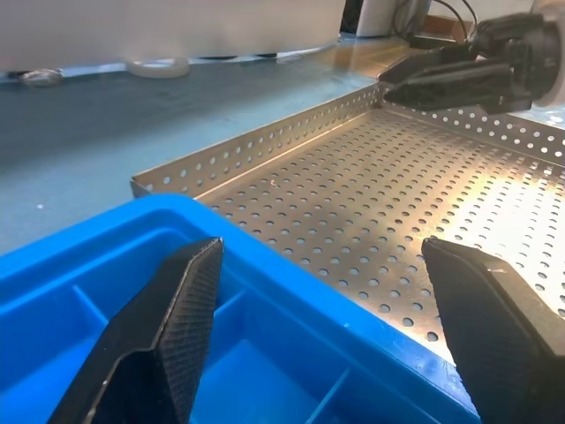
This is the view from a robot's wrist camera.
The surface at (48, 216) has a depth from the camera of 25.3cm.
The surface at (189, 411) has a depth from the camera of 7.3cm.
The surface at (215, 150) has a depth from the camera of 29.3cm.
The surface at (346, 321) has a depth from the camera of 13.1cm.
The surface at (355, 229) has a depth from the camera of 26.7cm.
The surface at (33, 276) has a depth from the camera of 14.1cm.
